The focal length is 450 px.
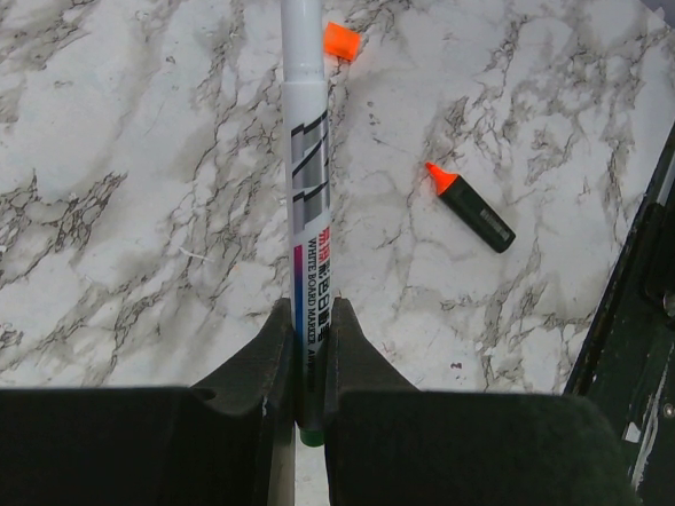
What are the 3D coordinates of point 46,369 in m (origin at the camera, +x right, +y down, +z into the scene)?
(-0.180, 0.072, 0.275)

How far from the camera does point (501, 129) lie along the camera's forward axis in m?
0.42

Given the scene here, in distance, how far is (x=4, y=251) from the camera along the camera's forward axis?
0.936 ft

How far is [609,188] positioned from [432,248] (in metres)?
0.21

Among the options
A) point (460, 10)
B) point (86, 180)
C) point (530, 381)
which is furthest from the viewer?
point (460, 10)

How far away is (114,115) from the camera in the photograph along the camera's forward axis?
12.90 inches

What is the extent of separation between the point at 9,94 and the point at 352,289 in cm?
28.0

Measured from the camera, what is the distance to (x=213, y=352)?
30.3 cm

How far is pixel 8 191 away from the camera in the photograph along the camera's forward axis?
29.5 cm

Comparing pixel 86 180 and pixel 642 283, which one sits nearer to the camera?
pixel 86 180

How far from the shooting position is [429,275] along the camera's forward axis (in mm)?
363

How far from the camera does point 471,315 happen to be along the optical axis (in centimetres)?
36.4

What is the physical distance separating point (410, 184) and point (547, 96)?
7.70 inches

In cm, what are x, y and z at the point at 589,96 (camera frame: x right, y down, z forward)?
(26.6, -16.5, 46.9)

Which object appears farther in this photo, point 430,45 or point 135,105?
point 430,45

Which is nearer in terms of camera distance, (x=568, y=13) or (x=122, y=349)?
(x=122, y=349)

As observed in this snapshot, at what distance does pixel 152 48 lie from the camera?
1.148 feet

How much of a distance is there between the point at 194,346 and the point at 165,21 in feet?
0.85

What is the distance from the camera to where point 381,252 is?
35.6cm

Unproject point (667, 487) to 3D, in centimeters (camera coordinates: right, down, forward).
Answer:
(27.3, 19.4, 36.7)

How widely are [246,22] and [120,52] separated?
106 millimetres

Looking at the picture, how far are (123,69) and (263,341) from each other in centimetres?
31.9

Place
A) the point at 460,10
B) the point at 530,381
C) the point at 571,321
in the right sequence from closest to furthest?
the point at 530,381 → the point at 571,321 → the point at 460,10
